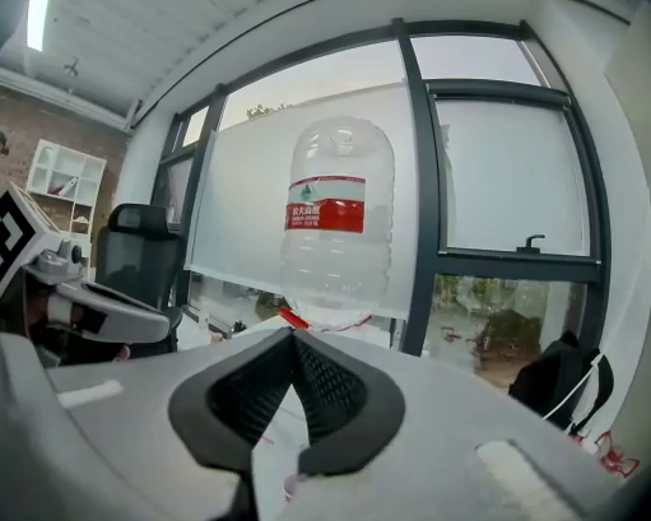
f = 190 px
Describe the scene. A wide-angle view shows a room with large dark-framed windows, partly covered by pale blinds. A big clear plastic item with a red and white label stands in front of the glass, with a black office chair and white shelves to the left. A dark gripper reaches in from the bottom of the view.
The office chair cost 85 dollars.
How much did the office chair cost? 85 dollars.
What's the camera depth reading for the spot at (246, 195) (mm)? ~1148 mm
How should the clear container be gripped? Grip it gently but securely, since its thin plastic sides could buckle if squeezed hard.
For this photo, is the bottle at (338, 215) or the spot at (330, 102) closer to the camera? the bottle at (338, 215)
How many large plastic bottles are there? There is one large plastic bottle.
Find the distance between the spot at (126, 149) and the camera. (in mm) ~1634 mm
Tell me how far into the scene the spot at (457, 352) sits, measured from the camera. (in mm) ~771 mm
